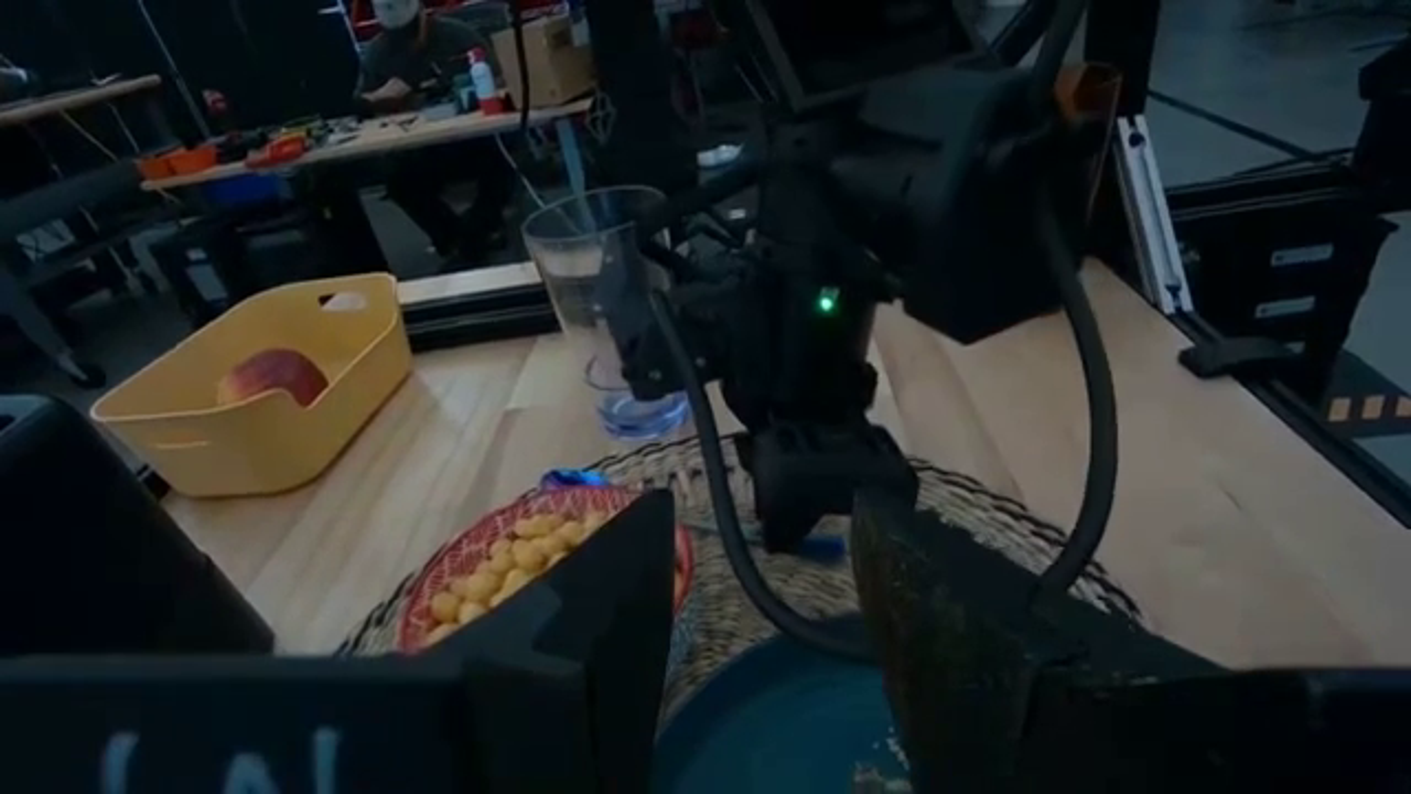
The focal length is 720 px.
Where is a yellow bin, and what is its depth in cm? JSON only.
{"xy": [248, 448], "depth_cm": 45.2}
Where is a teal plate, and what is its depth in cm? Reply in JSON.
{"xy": [781, 726], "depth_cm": 26.0}
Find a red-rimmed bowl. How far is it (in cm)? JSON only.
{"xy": [569, 503], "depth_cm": 33.0}
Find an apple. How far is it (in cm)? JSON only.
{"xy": [276, 367], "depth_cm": 49.8}
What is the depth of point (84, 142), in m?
3.208
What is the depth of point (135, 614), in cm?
29.6
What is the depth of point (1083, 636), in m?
0.063
